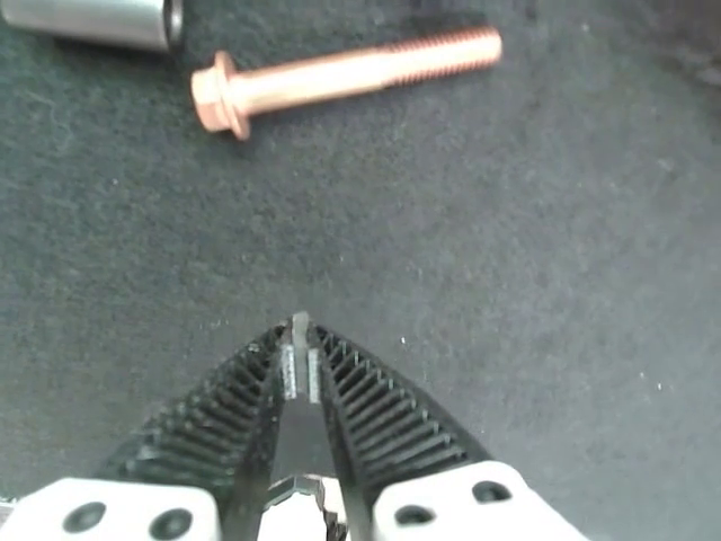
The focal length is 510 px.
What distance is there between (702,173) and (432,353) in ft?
0.289

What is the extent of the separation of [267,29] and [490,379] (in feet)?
0.399

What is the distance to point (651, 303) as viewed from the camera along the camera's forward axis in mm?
147

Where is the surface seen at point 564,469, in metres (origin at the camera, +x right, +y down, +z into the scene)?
(0.075, 0.073, 0.182)

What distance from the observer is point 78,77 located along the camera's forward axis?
0.134 metres

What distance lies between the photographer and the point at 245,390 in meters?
0.104

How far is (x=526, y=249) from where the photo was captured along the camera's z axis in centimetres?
14.4

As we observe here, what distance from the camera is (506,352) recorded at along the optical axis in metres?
0.161

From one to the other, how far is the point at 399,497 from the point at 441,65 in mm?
94

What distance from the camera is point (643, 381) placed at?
0.160 m

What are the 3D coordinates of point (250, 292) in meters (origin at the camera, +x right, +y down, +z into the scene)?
(-0.031, 0.009, 0.160)

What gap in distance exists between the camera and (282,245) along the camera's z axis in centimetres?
15.1

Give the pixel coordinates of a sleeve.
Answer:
(96,19)

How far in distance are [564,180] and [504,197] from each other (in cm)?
1.6

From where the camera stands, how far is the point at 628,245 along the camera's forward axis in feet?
0.459
